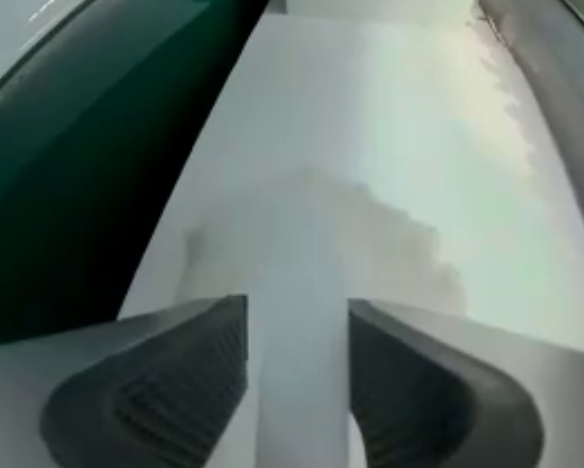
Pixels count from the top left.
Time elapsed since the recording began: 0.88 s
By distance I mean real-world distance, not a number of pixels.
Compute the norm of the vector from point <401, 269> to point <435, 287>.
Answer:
It comes to 20 millimetres.
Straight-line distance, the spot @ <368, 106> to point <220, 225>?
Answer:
roughly 135 millimetres
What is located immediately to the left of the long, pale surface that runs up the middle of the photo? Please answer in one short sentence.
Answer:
A dark green object with a deeply shadowed side is next to it on the left.
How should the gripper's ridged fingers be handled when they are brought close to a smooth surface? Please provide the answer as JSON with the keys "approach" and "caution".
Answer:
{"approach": "move slowly and keep both fingers clear of the surface until contact is intended", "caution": "avoid pressing or scraping the fingers against the surface"}
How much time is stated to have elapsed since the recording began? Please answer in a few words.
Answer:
0.88 s
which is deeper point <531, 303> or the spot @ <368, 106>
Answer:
I think the spot @ <368, 106>.
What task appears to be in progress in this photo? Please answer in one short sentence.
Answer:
The gripper appears to be reaching over or working at a pale surface, although the exact task is not clear.
